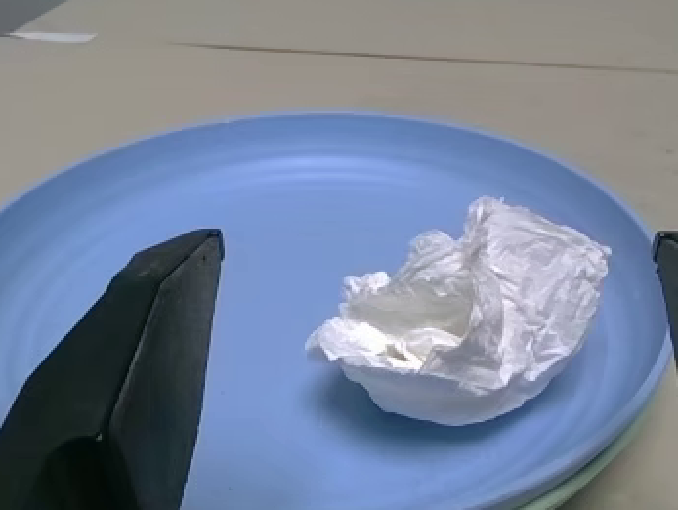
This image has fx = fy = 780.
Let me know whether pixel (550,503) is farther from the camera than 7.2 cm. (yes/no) Yes.
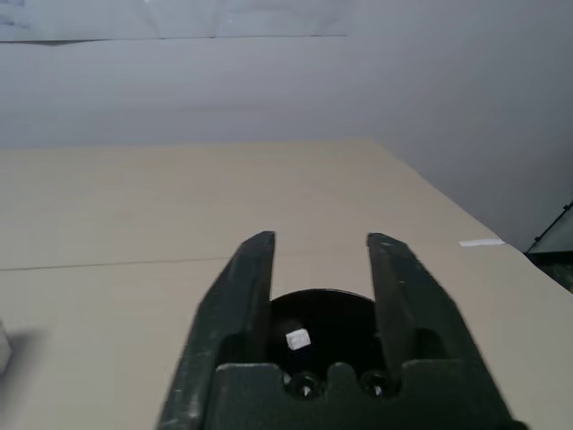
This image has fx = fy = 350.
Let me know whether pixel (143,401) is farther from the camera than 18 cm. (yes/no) Yes.
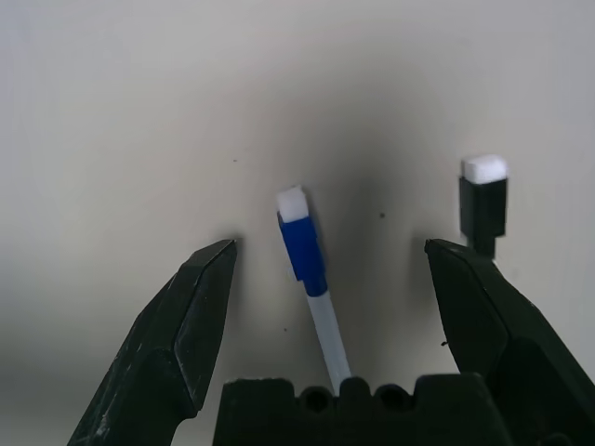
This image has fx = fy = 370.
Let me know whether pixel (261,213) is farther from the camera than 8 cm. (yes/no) Yes.
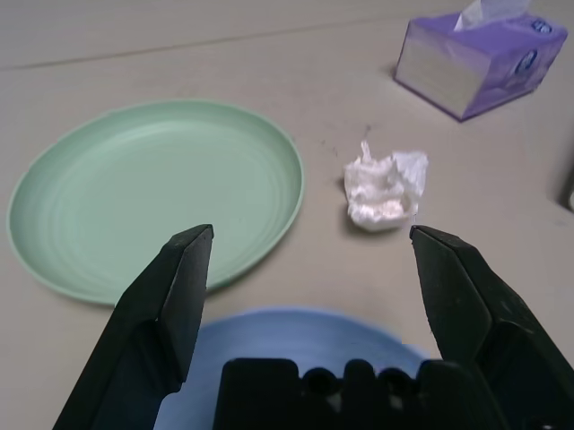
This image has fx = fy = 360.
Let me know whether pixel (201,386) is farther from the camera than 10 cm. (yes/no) Yes.
